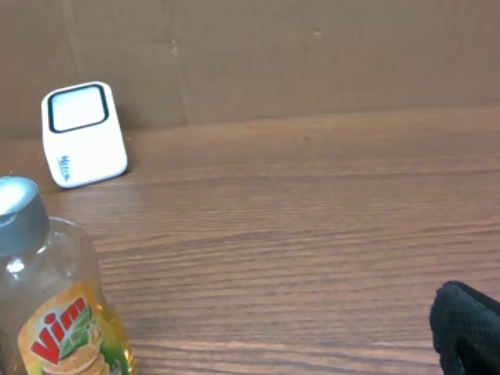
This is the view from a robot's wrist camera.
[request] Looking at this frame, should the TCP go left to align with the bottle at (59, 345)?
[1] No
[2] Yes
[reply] [2] Yes
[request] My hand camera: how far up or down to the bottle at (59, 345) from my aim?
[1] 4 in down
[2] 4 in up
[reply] [1] 4 in down
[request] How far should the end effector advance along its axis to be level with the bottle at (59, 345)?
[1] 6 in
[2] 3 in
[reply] [2] 3 in
